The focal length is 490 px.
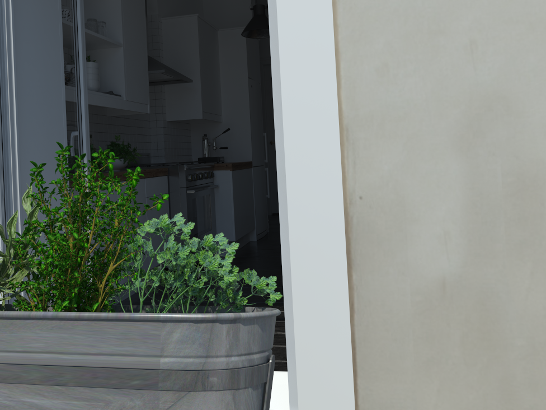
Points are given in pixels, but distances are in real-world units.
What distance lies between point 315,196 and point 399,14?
0.60m

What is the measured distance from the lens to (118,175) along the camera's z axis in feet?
10.7

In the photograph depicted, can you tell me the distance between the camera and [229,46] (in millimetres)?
5322

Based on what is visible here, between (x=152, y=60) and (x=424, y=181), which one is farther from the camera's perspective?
(x=152, y=60)

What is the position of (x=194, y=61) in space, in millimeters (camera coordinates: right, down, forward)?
(-776, -1413, 4757)

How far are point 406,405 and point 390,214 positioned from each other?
54cm

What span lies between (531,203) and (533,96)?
0.95 feet

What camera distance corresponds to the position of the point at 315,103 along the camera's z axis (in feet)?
4.97

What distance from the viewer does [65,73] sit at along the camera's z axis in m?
9.80

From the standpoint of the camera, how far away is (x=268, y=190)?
5993 mm

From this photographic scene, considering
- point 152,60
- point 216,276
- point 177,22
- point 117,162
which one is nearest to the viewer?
point 216,276

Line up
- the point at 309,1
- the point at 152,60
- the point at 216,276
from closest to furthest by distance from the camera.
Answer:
the point at 216,276, the point at 309,1, the point at 152,60

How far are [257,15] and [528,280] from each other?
3.94 metres

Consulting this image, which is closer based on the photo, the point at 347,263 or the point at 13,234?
the point at 13,234

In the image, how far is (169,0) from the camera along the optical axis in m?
4.98

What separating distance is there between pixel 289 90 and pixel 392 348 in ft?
2.68

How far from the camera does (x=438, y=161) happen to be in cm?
137

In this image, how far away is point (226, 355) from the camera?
20.3 inches

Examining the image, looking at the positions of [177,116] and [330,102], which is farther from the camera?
[177,116]

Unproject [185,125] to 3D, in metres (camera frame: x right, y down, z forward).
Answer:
(-0.97, -0.88, 5.37)

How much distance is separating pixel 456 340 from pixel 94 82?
2.78 meters

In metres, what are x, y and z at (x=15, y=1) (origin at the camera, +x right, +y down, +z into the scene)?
(-5.97, -4.68, 10.93)

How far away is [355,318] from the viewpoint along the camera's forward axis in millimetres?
1471
